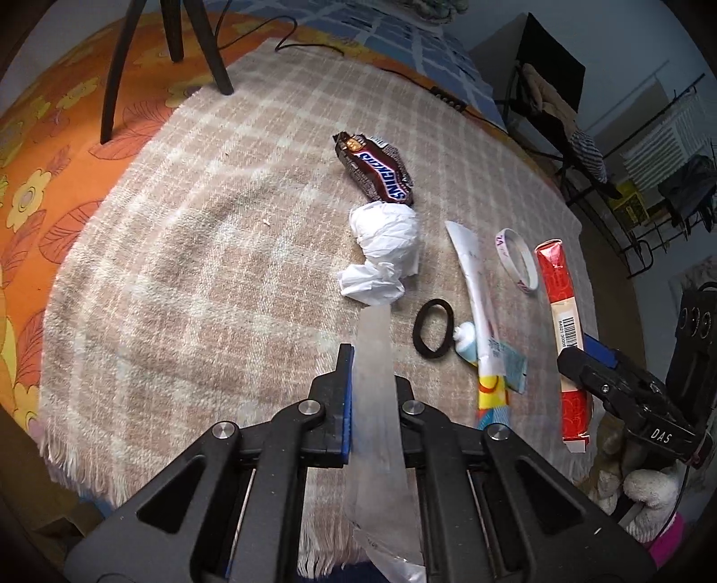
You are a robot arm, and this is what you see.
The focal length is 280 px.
* **measured distance the translucent plastic wrapper seen at <379, 413> to the crumpled white wad seen at <386, 251>:** 11 cm
* **estimated 3D distance, the checked blanket seen at <202, 269> to the red box seen at <565, 305>:** 22 cm
* **distance the squeezed tube seen at <480, 305> to point <253, 289>:** 15 cm
* **farther target (the squeezed tube seen at <480, 305>, the checked blanket seen at <202, 269>):** The squeezed tube
* **depth to the crumpled white wad seen at <386, 251>:** 16 cm
* **depth reading for the red box seen at <565, 305>:** 14 cm
* **the translucent plastic wrapper seen at <379, 413> camera depth:** 7 cm
* **point <455, 142> depth:** 31 cm
